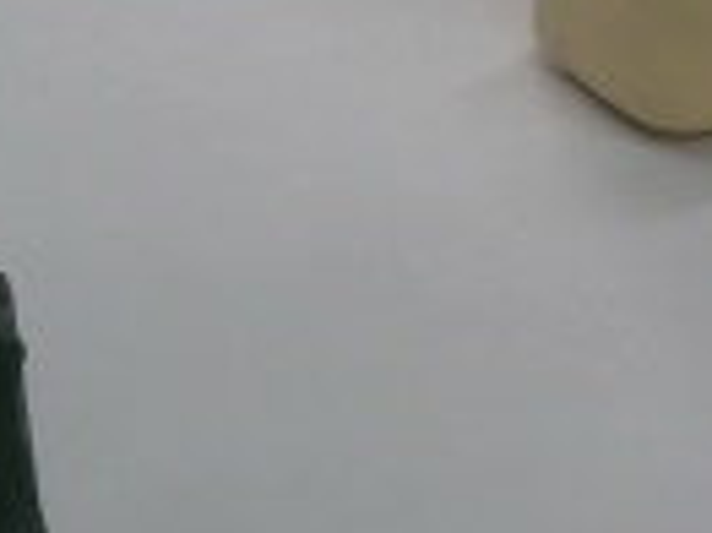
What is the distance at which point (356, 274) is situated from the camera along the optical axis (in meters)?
0.289

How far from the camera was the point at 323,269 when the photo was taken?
0.957ft

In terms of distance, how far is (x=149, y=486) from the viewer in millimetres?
233

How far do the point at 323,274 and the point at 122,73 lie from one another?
0.389 ft

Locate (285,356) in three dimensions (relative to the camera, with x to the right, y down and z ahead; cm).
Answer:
(-1.5, 2.0, 26.5)

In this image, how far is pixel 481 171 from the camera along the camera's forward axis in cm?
33.0

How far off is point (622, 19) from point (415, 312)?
11.7 centimetres

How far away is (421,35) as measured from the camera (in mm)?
399

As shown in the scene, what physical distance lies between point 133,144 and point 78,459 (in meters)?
0.121

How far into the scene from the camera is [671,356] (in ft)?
0.882

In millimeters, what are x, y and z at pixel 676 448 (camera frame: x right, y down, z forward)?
(68, 38, 244)

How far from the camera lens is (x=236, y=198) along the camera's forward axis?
1.036 ft

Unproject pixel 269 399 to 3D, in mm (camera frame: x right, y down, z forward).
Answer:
(-18, 28, 253)

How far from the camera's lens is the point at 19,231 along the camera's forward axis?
30.0 cm

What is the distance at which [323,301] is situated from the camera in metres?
0.281
